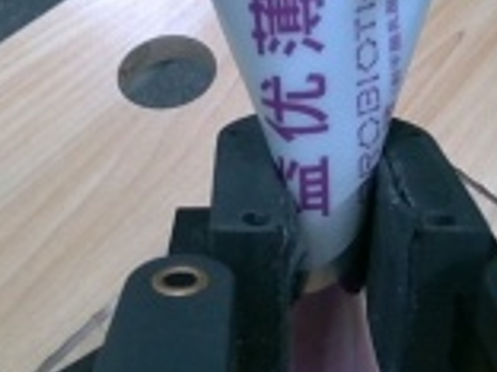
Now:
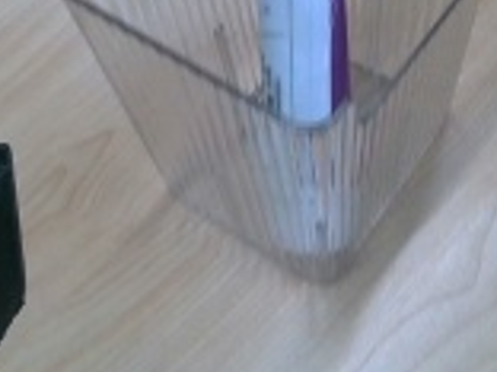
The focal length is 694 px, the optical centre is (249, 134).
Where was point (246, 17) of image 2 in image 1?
hidden
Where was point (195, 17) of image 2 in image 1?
hidden
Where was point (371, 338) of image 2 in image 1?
out of view
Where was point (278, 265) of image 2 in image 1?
out of view
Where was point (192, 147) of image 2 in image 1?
out of view
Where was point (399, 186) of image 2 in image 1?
out of view
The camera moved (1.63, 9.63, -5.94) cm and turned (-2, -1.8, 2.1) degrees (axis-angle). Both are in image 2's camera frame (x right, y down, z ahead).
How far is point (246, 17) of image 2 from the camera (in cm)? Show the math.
Same point in image 1: hidden, so can't triangulate
Estimated depth ≈ 27.3 cm
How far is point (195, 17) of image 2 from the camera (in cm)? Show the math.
Same point in image 1: hidden, so can't triangulate
Estimated depth ≈ 25.1 cm
